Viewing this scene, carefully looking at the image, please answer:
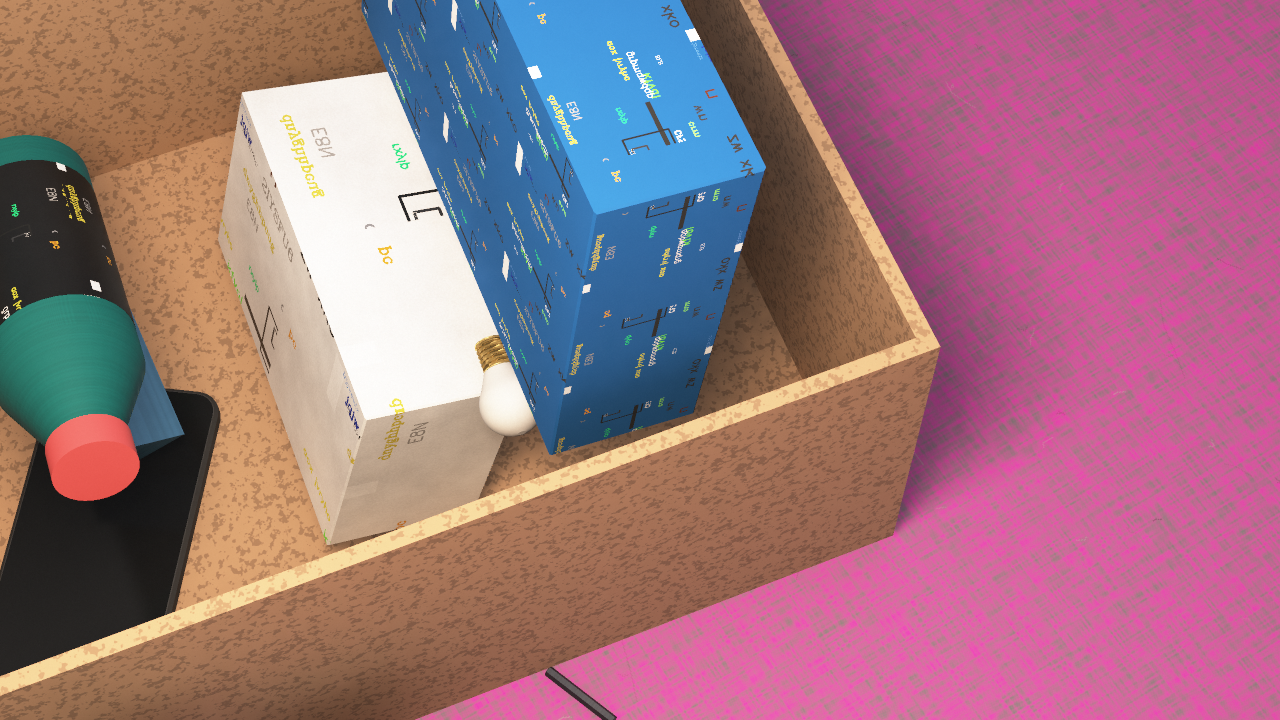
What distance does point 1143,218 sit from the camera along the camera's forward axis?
0.929 meters

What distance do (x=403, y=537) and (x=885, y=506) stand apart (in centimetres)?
22.8

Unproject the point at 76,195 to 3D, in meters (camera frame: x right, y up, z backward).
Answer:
(-0.212, 0.062, -0.784)

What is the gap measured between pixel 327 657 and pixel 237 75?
0.303 meters

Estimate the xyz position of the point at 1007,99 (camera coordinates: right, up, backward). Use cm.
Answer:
(16.9, 12.0, -95.9)

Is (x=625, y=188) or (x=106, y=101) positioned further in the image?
(x=106, y=101)

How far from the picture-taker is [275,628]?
0.697 m

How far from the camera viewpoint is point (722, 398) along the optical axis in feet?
2.914

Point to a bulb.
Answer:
(501, 391)

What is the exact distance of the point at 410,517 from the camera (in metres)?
0.847

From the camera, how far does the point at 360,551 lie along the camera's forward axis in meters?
0.679

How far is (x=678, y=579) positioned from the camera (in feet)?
2.650

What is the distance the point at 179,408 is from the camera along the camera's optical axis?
880 mm

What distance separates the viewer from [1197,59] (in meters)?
0.968

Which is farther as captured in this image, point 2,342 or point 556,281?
point 2,342

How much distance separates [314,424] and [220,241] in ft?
0.404

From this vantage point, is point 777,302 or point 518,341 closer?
point 518,341

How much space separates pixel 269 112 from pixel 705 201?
0.252 meters
